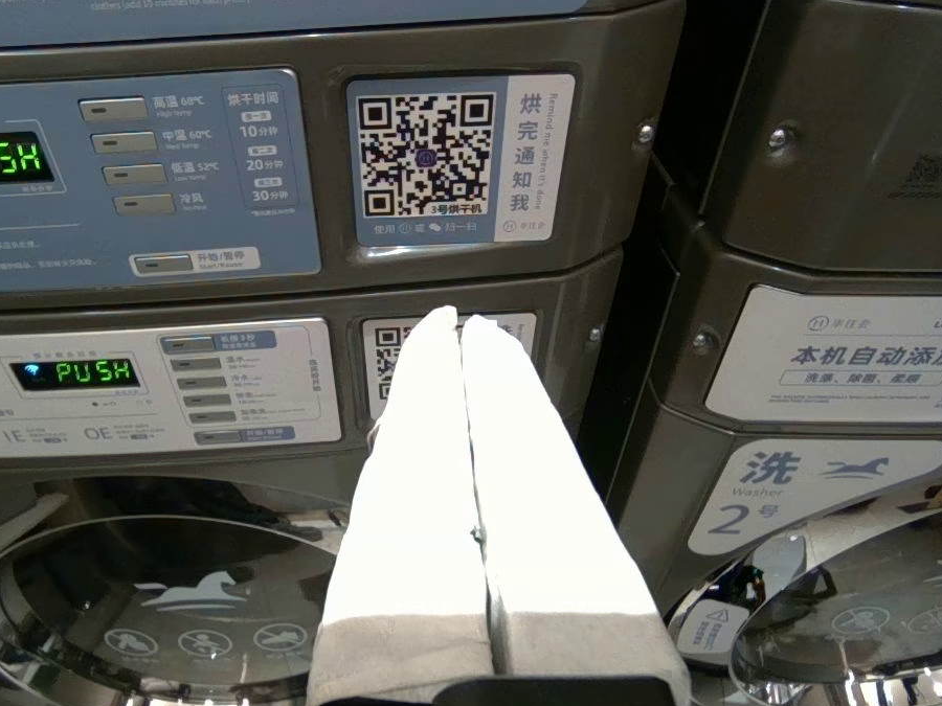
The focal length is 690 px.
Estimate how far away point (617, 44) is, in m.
0.291
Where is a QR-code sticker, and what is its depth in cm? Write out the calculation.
Position in the image: (425, 133)
Edges: (361, 155), (492, 153)
Size in the image = √((492 − 361)² + (155 − 153)²) = 131 px
True size ≈ 6.1 cm
Depth = focal length × true size ÷ size in the image = 690 × 6.1 ÷ 131 = 32.1 cm
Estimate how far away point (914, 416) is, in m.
0.442
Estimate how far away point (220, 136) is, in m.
0.295
